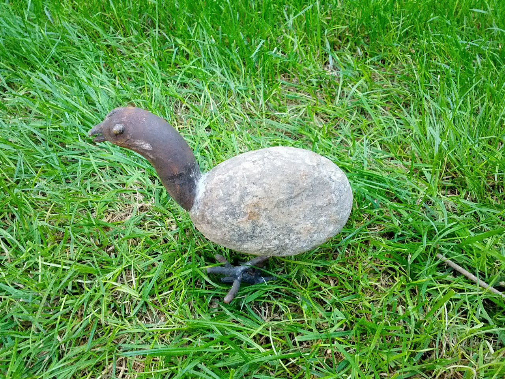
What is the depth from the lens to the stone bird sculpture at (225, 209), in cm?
37.4
